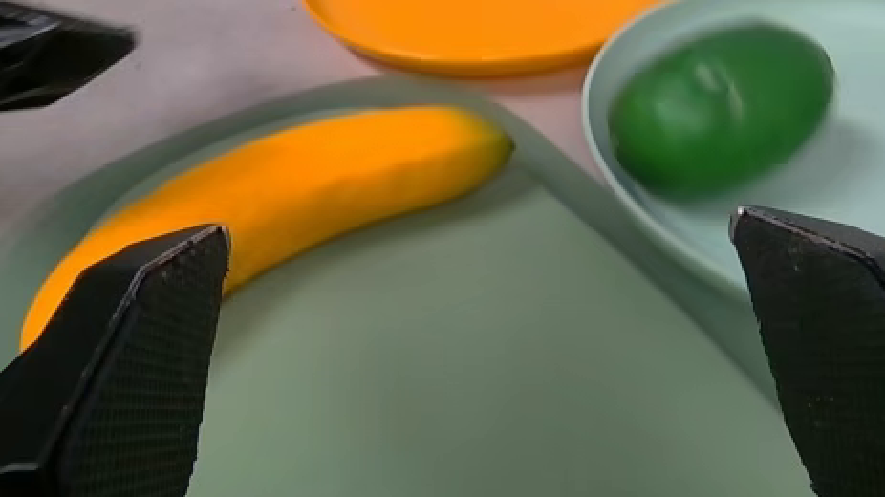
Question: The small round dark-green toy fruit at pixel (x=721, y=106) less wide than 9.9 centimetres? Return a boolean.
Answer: True

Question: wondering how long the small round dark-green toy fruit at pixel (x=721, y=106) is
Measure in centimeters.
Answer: Roughly 7.3 centimetres

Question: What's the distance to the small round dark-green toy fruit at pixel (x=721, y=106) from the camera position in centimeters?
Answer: Roughly 23.5 centimetres

